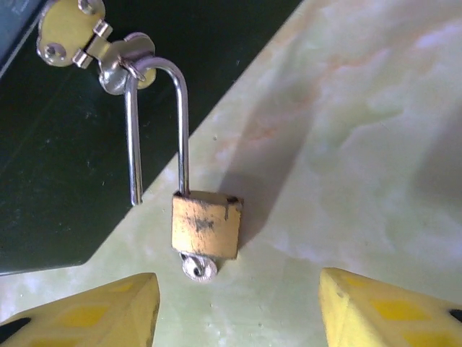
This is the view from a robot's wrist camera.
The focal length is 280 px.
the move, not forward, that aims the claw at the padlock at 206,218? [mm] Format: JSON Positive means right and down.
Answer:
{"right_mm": -13, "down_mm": -7}
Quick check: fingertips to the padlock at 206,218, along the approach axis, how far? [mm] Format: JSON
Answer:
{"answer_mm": 27}
